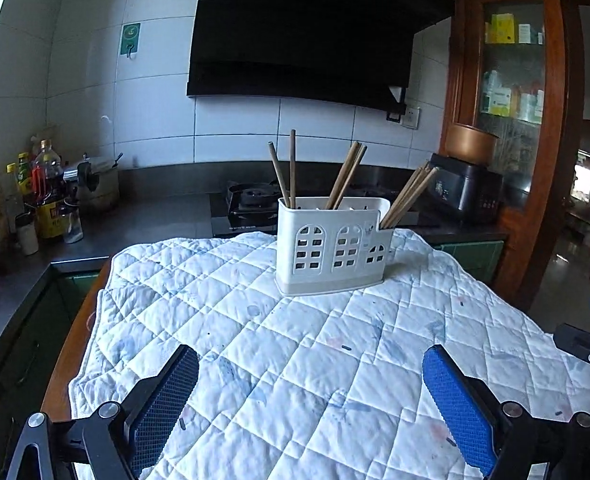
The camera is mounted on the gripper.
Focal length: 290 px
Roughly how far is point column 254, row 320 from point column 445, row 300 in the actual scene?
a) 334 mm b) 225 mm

a

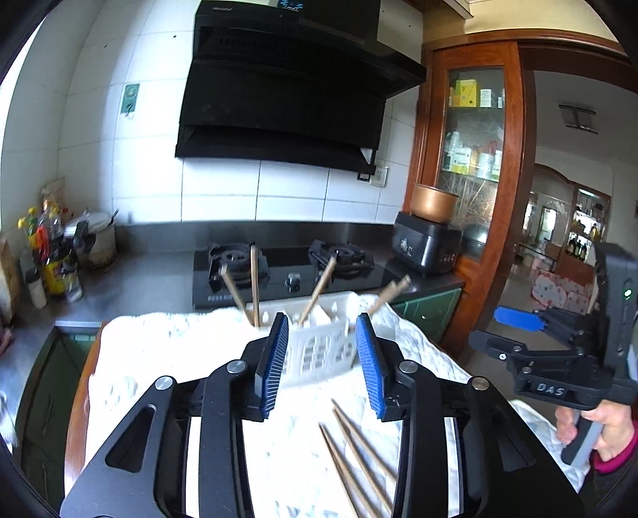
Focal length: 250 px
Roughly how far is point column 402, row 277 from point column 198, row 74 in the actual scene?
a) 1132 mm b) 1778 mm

a

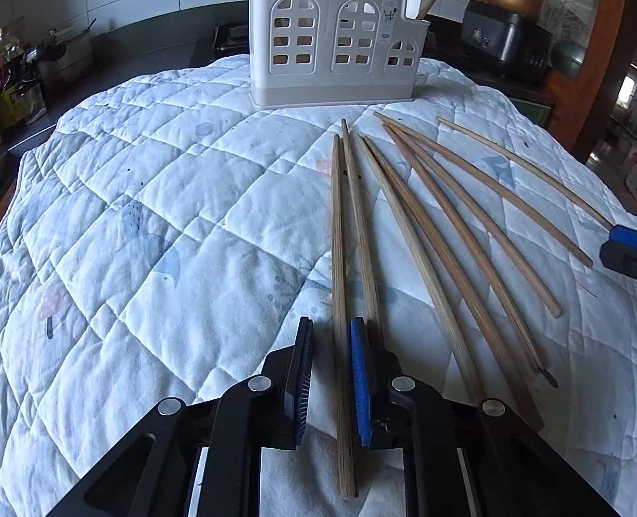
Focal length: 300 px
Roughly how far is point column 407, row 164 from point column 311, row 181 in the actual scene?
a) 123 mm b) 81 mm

b

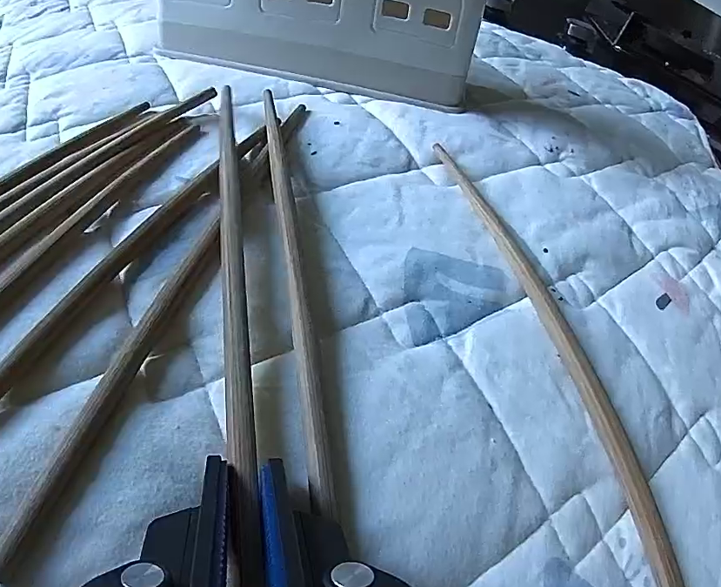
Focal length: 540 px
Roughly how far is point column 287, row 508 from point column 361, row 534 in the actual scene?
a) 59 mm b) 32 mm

b

